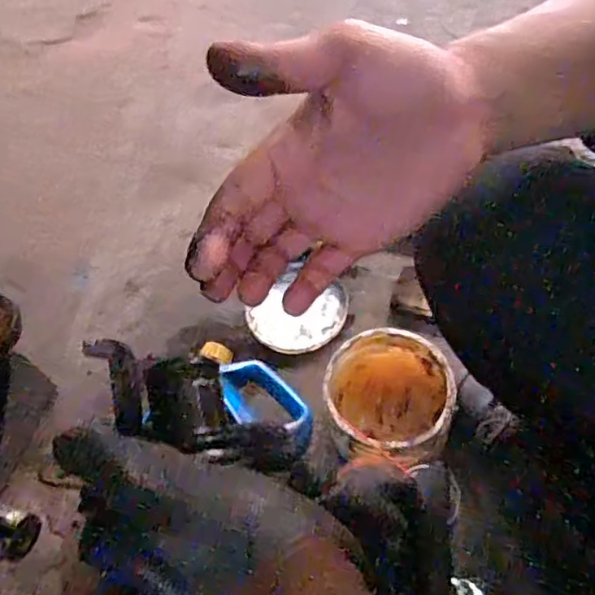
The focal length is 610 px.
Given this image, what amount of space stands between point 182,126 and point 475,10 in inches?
25.06

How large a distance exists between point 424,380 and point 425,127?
540 millimetres

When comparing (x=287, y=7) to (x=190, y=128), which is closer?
(x=190, y=128)

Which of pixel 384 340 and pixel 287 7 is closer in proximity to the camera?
pixel 384 340

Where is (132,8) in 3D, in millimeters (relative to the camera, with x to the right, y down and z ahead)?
(-398, -695, 1471)

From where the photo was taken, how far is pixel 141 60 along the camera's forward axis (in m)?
1.353

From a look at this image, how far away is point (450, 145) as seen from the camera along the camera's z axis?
303 millimetres

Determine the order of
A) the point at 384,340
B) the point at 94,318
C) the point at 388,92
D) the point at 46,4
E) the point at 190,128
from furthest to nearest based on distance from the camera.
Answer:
1. the point at 46,4
2. the point at 190,128
3. the point at 94,318
4. the point at 384,340
5. the point at 388,92

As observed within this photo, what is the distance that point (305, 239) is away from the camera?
1.034 feet

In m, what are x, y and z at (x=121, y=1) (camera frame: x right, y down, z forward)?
(-0.422, -0.710, 1.465)

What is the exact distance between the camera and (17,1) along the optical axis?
1459 millimetres

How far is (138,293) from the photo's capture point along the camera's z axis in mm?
996

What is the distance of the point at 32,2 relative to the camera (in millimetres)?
1456

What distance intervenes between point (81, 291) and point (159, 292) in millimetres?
130

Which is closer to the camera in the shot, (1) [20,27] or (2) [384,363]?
(2) [384,363]

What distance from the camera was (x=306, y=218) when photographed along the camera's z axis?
0.307m

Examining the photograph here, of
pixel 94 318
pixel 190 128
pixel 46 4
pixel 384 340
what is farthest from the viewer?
pixel 46 4

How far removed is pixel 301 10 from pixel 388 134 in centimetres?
144.4

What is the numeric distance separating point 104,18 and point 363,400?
46.73 inches

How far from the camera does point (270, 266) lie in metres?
0.313

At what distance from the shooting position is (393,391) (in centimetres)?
80.4

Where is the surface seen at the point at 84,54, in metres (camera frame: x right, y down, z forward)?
(-0.467, -0.533, 1.343)

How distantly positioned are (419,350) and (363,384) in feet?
0.290
